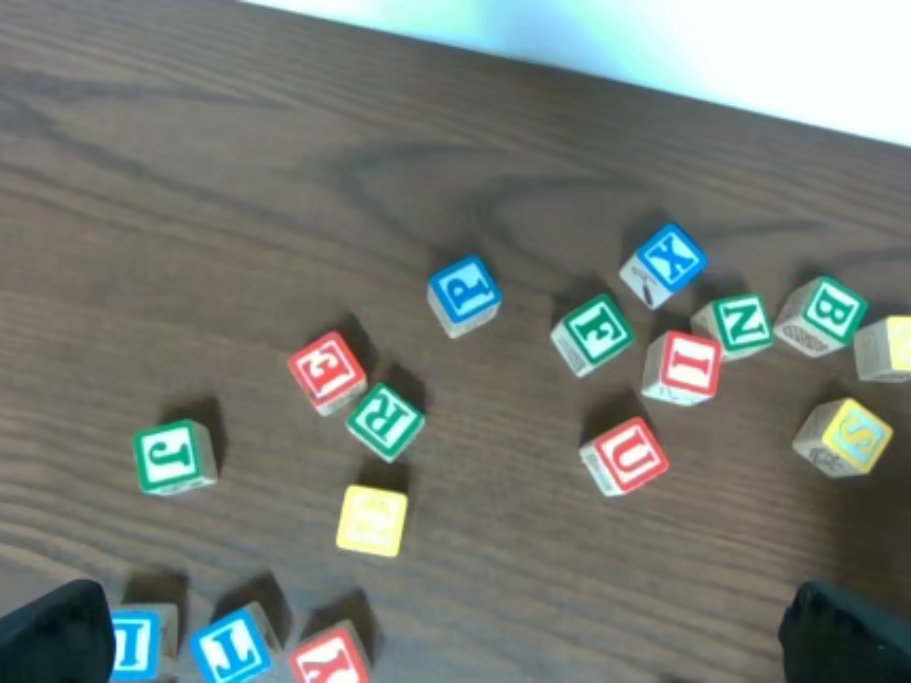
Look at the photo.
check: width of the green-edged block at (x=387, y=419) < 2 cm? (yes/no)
No.
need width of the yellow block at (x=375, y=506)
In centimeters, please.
3.1 cm.
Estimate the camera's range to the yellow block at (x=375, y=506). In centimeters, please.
33.5 cm.
